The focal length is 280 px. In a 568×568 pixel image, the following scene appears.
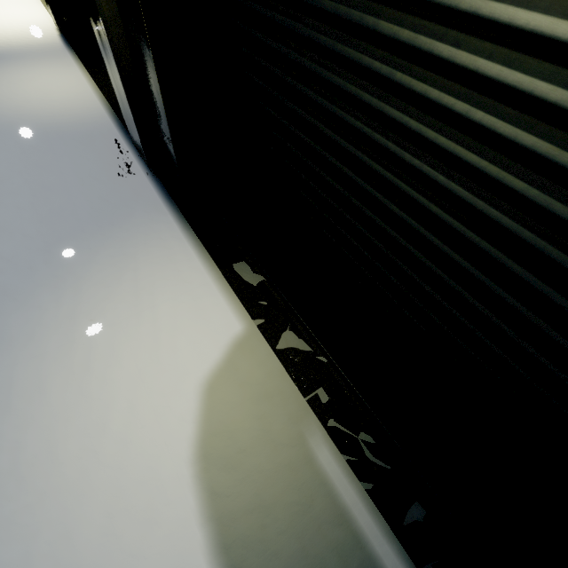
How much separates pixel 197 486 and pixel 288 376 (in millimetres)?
1187

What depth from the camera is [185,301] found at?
3322 mm

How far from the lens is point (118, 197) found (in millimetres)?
4305

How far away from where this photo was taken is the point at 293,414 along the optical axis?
269 cm

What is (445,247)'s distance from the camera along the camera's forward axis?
4.68ft

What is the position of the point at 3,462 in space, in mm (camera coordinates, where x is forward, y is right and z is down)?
(2279, -2247, 1435)

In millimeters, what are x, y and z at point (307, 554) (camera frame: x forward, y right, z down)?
(2113, 175, 2011)

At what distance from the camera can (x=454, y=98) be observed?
3.72 ft

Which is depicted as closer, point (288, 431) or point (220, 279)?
point (288, 431)

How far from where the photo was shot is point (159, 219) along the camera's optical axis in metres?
4.10

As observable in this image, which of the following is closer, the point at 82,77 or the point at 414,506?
the point at 414,506

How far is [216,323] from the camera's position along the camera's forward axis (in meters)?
3.18

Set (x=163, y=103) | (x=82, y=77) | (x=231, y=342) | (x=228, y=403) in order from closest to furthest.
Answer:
(x=228, y=403)
(x=231, y=342)
(x=163, y=103)
(x=82, y=77)

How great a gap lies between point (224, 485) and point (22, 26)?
13581mm

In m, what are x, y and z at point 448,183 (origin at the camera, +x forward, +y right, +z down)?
(1.29, 0.75, -0.46)

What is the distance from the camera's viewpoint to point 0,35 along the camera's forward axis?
7965 millimetres

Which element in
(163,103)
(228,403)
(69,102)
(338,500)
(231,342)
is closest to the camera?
(338,500)

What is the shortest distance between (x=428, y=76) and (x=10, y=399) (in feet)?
12.7

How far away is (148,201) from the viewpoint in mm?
4316

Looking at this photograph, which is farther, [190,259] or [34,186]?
[34,186]

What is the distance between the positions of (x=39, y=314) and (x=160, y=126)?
2.78m

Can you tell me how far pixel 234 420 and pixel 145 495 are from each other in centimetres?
85

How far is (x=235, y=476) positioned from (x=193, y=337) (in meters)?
1.36
